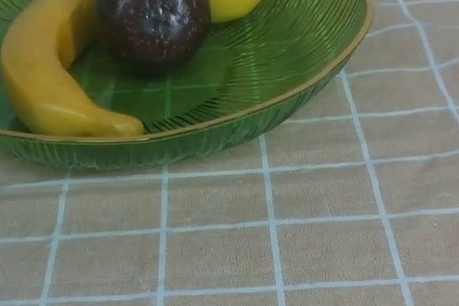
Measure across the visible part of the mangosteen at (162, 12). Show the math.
Real size ≈ 5.9 cm
Edge pixels: (96, 12), (209, 12)
Size in pixels = 209 - 96 = 113 px
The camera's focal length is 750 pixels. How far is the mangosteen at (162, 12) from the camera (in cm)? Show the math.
Distance from the camera = focal length · real size / size in pixels = 750 · 5.9 / 113 = 39.2 cm
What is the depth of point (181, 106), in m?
0.403
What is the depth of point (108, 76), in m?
0.431
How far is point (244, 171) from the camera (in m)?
0.356
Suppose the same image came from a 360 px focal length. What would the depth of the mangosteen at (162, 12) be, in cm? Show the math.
Distance from the camera = focal length · real size / size in pixels = 360 · 5.9 / 113 = 18.8 cm
